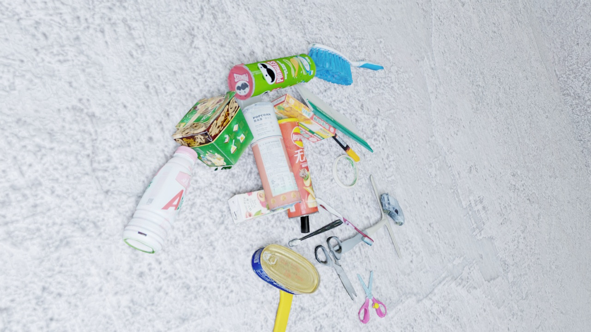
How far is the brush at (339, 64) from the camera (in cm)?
115.0
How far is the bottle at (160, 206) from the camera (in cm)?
74.1
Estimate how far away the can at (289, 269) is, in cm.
87.0
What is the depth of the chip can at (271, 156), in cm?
85.7
